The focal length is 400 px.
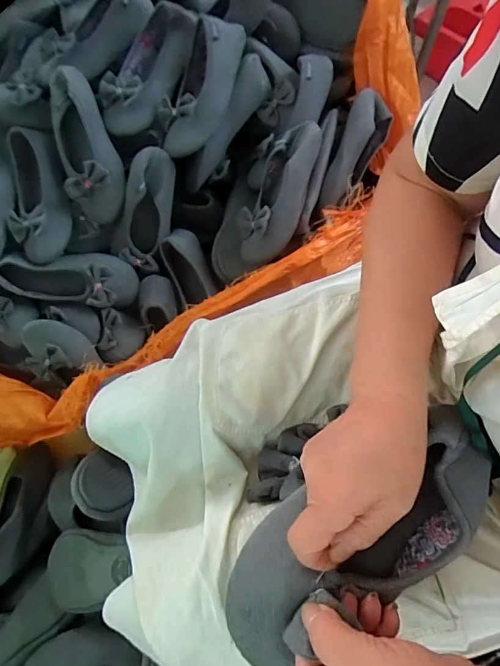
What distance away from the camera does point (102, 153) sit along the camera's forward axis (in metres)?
0.673

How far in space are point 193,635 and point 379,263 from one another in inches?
12.55

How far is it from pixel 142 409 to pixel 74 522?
32.8 centimetres

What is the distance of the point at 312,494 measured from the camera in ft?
0.861

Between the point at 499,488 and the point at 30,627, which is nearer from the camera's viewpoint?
the point at 499,488

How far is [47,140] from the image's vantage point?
0.704 meters

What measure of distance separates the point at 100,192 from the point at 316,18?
0.523m

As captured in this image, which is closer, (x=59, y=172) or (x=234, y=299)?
(x=234, y=299)

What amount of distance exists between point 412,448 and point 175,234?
22.87 inches

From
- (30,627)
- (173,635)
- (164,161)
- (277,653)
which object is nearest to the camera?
(277,653)

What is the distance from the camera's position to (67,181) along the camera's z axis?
26.41 inches

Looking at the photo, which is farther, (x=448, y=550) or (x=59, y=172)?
(x=59, y=172)

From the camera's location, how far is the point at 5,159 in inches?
27.68

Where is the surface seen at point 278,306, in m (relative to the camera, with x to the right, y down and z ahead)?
(0.030, -0.029, 0.428)

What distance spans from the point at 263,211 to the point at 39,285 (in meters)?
0.417

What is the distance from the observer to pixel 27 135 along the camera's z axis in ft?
2.232

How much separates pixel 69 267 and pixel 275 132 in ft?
1.412

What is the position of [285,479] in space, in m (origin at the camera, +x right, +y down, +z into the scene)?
(0.031, 0.132, 0.358)

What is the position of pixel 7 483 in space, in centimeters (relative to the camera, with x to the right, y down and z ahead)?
(-42.1, 26.1, 69.4)

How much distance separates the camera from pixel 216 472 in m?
0.381

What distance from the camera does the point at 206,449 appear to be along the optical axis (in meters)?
0.367

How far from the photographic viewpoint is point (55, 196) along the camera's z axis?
67.5cm

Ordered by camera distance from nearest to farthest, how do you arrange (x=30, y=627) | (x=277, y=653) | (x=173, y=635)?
1. (x=277, y=653)
2. (x=173, y=635)
3. (x=30, y=627)
